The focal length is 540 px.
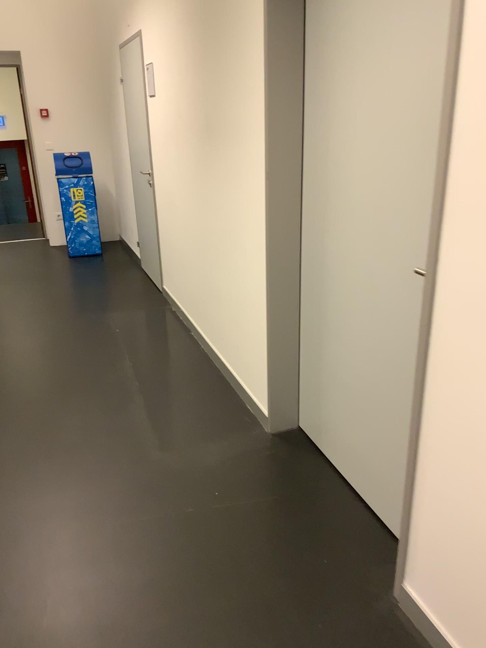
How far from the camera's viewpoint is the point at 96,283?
4.99 m

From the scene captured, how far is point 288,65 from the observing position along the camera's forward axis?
207 centimetres

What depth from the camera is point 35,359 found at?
11.3 feet

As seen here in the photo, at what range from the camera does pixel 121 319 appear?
4121 mm

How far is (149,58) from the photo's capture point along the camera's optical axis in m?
3.76

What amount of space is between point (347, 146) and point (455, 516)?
3.99ft

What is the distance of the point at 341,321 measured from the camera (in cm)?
207

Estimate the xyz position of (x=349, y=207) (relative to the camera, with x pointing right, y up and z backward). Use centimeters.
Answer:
(38, 39, -190)

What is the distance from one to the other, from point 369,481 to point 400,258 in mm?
893

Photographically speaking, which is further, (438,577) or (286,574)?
(286,574)

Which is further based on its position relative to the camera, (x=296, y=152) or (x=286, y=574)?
(x=296, y=152)

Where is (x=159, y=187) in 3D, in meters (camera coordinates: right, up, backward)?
(-0.64, 1.01, -4.18)

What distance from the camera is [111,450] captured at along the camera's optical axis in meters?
2.48

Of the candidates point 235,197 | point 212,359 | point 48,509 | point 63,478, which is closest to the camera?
point 48,509

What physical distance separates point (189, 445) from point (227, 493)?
0.40 m

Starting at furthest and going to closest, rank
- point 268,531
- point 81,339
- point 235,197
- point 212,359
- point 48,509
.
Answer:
point 81,339, point 212,359, point 235,197, point 48,509, point 268,531

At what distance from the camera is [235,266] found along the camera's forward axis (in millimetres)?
2711

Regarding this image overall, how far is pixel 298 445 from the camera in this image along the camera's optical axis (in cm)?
251

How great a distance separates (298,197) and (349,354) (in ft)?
2.25

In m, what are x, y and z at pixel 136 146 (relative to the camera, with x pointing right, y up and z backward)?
(-0.93, 1.51, -4.77)

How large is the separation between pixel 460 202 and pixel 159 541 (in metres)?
1.53

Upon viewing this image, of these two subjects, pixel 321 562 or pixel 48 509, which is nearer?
pixel 321 562

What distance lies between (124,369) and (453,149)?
2.50 metres
